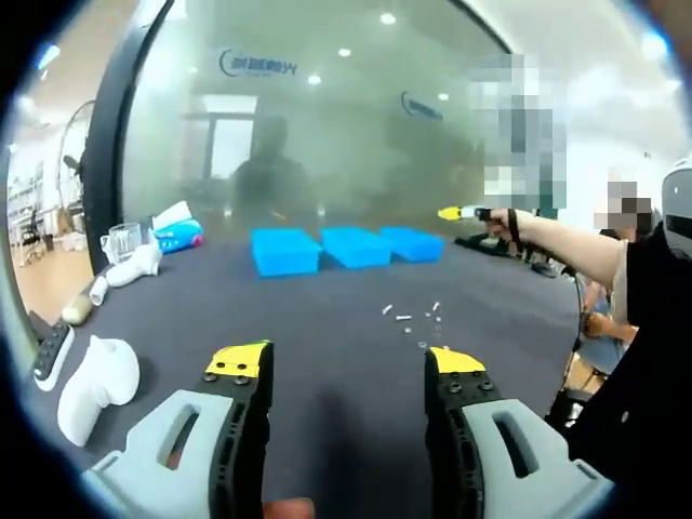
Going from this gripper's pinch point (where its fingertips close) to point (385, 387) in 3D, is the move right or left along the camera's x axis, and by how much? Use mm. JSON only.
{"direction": "right", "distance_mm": 33}

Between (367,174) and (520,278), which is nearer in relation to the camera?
(520,278)

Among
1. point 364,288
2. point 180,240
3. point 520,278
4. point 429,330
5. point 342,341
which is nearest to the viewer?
point 342,341

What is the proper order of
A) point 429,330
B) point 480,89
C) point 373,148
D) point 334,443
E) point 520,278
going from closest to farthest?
point 334,443 → point 429,330 → point 520,278 → point 373,148 → point 480,89

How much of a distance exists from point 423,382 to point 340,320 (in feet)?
0.45

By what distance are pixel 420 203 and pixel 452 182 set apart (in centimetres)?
22.6

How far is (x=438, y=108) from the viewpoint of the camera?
2.585ft

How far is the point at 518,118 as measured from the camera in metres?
0.83

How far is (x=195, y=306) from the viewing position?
0.27m

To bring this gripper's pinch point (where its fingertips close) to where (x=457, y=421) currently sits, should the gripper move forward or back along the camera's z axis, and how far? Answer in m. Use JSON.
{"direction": "back", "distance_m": 0.073}

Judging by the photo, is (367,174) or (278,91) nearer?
(278,91)

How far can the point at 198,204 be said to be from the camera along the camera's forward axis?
20.60 inches

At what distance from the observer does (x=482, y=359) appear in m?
0.22

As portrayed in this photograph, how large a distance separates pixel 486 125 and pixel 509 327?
115.6 cm

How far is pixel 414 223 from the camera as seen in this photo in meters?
0.91

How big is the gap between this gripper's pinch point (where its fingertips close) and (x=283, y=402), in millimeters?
100

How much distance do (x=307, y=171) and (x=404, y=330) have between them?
1.774 ft

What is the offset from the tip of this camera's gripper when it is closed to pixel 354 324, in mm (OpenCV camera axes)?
(4, 43, 162)

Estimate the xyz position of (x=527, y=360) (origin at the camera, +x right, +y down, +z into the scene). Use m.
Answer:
(0.226, 0.140, 0.208)

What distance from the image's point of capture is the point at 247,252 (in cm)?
50.9

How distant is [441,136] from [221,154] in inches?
33.05

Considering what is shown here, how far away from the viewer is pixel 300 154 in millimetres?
618

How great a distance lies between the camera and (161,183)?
446mm

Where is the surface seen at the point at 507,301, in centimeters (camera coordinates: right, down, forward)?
(30.9, 9.7, 37.6)

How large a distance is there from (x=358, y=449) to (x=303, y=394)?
71mm

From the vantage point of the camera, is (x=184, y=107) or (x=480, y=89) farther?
(x=480, y=89)

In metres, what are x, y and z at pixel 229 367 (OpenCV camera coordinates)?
(-0.051, 0.048, 0.077)
